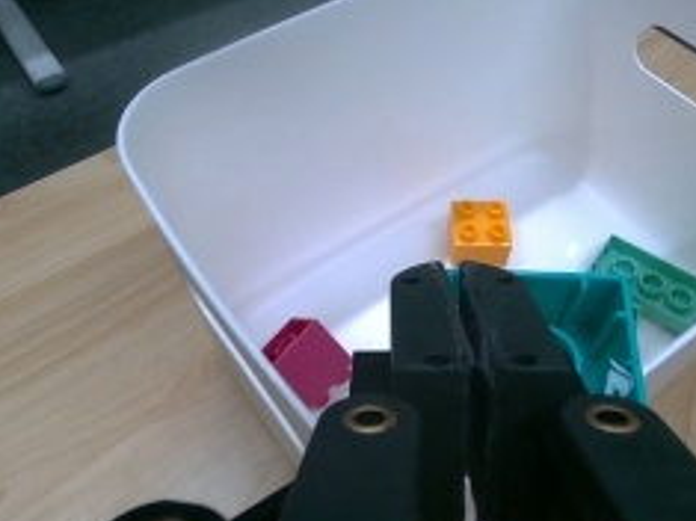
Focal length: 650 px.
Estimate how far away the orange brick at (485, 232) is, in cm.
35.3
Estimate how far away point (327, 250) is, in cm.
35.2
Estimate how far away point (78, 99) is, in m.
1.393
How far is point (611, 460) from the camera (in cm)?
6.5
